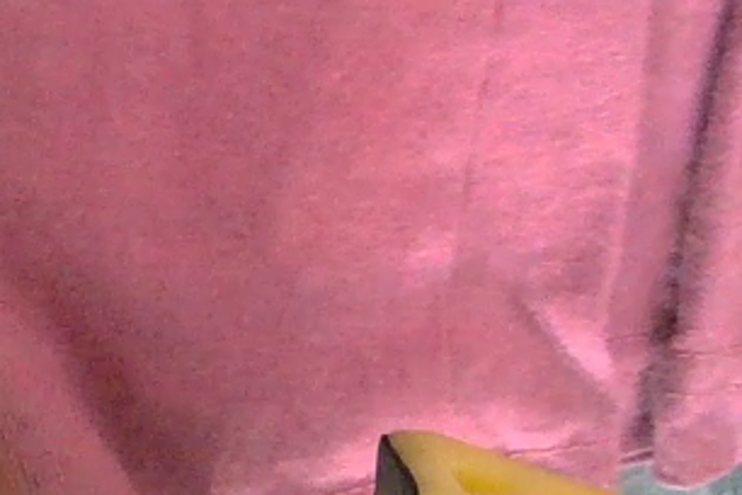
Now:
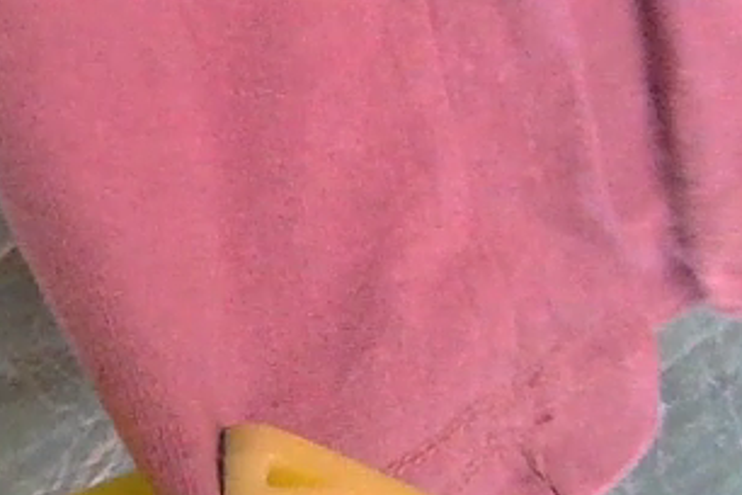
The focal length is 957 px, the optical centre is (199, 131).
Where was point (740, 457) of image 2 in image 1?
out of view
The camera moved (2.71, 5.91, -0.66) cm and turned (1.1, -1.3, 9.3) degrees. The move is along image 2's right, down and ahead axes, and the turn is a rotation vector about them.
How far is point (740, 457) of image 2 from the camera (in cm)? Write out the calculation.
Same point in image 1: out of view, so can't triangulate
Estimated depth ≈ 20.2 cm
